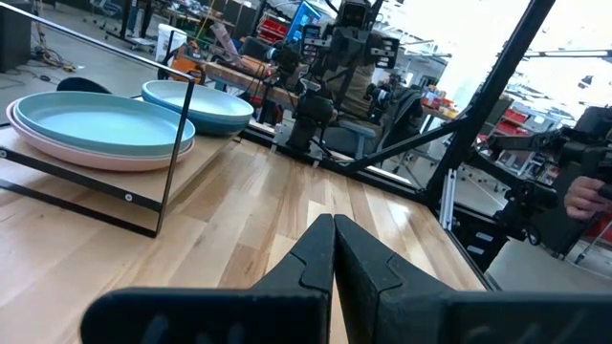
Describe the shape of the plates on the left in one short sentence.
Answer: The plates are round.
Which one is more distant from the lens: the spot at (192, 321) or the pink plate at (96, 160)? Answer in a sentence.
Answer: It would be the pink plate at (96, 160).
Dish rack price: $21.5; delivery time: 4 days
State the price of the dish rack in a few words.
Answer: $21.5
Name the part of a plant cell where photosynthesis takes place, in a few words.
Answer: The chloroplast
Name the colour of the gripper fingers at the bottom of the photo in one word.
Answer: Black
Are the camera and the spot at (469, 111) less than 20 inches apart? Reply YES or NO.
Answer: NO
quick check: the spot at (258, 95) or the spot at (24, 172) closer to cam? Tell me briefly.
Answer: Closer: the spot at (24, 172)
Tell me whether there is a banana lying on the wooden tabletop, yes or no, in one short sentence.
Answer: No, there is no banana on the tabletop.
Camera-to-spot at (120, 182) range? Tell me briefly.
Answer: Looks like 13.1 inches.
